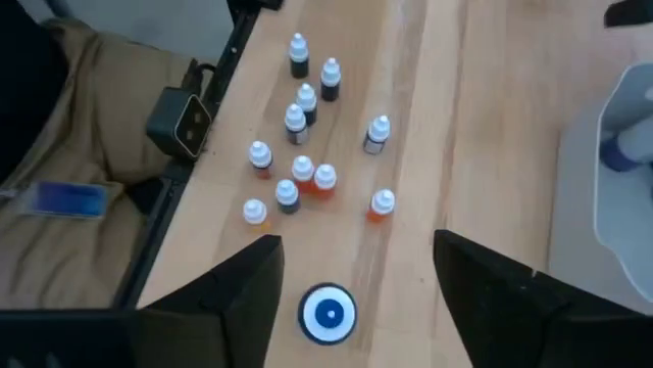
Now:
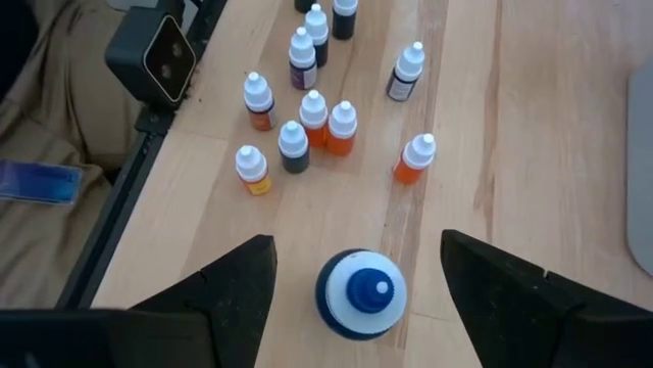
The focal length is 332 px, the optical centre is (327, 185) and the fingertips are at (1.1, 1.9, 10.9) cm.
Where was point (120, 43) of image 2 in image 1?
[157, 118]
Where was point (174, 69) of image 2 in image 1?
[195, 132]
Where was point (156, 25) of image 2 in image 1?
[184, 103]
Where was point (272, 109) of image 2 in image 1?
[271, 165]
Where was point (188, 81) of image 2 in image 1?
[205, 138]
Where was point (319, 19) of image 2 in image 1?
[308, 95]
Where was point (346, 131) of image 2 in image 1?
[327, 185]
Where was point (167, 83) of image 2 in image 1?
[190, 143]
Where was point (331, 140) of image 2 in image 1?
[316, 190]
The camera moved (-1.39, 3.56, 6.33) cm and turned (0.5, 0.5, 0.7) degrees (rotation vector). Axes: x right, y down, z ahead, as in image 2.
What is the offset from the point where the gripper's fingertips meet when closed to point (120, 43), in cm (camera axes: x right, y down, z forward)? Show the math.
Match in image 1: (157, 118)
Lens distortion: small
With the camera's turn undone = (157, 118) rotated by (-0.5, -0.5, -0.7) degrees = (153, 123)
Parallax in y = 123 - 43 = 80 px
Pixels from centre = 123 - 185 = -62 px
Depth = (focal length * move down - pixels from centre * move ahead) / parallax = (332 * 3.56 - (-62) * 6.33) / 80 = (1181.92 - (-392.46)) / 80 = 1574.38 / 80 = 19.7 cm
Right of the camera ≈ -12.5 cm
Down from the camera ≈ -8.5 cm
From the fingertips = (right, down, depth) - fingertips = (-12.5, -8.5, 19.7) - (1.1, 1.9, 10.9) = (-13.6, -10.4, 8.8) cm
Between the fingers? no
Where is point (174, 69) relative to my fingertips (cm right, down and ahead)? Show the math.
Match in image 1: (195, 132)
Lens distortion: small
With the camera's turn undone = (195, 132) rotated by (-0.5, -0.5, -0.7) degrees = (191, 136)
Parallax in y = 136 - 69 = 67 px
Pixels from centre = 136 - 185 = -49 px
Depth = (focal length * move down - pixels from centre * move ahead) / parallax = (332 * 3.56 - (-49) * 6.33) / 67 = (1181.92 - (-310.17)) / 67 = 1492.09 / 67 = 22.3 cm
Right of the camera ≈ -10.3 cm
Down from the camera ≈ -7.9 cm
From the fingertips = (right, down, depth) - fingertips = (-10.3, -7.9, 22.3) - (1.1, 1.9, 10.9) = (-11.4, -9.8, 11.4) cm
Between the fingers? no
